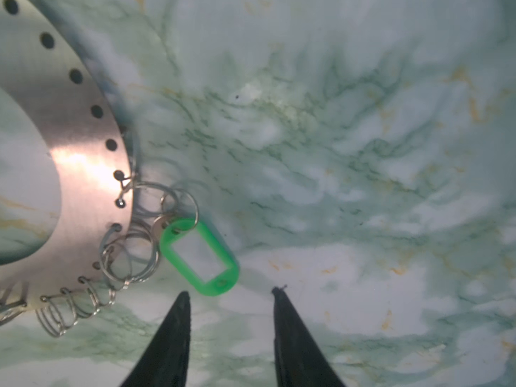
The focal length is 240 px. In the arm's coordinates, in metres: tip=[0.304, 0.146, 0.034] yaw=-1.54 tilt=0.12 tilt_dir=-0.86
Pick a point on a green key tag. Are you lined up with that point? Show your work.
Green key tag: at (186, 246)
Going straight down, the gripper lands at: (221, 259)
Error right in the image ≈ -0.017 m
Error up in the image ≈ 0.008 m
Image right, in the arm's axes = (cos(yaw), sin(yaw)) = (cos(-1.54), sin(-1.54)) = (0.031, -1.000)
Image up, in the arm's axes = (-sin(yaw), cos(yaw)) = (1.000, 0.031)
Move = error right × image right + error up × image up = -0.017 × (0.031, -1.000) + 0.008 × (1.000, 0.031) = (0.007, 0.017) m
Target = tip + move = (0.304, 0.146) + (0.007, 0.017) = (0.311, 0.163) m
Length of the move = √(0.007² + 0.017²) = 0.018 m
Lined up (within 0.02 m)? 0.018 < 0.02, so yes
